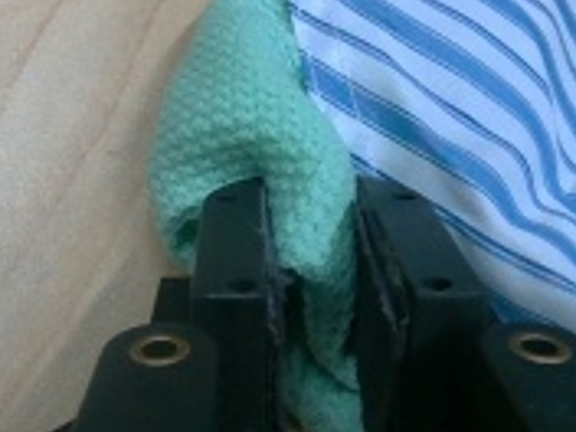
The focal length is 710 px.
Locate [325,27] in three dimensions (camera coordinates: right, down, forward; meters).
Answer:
(0.006, -0.032, 0.122)

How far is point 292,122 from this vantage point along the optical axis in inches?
3.96

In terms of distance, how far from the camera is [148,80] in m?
0.126

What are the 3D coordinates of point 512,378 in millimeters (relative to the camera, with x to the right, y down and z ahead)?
(21, 15, 65)

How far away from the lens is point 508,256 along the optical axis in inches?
4.20

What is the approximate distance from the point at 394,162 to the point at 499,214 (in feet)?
0.058

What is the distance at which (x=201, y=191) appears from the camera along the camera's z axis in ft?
0.330

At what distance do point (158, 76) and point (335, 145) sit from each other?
0.041 m

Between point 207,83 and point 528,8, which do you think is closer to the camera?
point 207,83

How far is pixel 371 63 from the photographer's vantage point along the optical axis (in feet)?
0.390

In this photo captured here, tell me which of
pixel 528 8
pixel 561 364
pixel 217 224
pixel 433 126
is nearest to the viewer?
pixel 561 364

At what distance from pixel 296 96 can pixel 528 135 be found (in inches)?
1.69

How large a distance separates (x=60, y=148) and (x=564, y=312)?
8.2 cm

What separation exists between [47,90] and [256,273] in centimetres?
6.2

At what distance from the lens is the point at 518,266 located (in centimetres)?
10.6

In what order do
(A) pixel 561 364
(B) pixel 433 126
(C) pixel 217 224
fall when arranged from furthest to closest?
(B) pixel 433 126 → (C) pixel 217 224 → (A) pixel 561 364

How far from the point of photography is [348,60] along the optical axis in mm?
119

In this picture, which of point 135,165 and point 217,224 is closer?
point 217,224

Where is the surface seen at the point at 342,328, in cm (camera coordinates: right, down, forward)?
(0.7, 1.5, 9.3)

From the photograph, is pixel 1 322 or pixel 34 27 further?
pixel 34 27

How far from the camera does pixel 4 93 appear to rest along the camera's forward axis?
117mm

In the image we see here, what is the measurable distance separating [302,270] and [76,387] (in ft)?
0.118

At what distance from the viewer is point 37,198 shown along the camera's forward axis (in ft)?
0.359
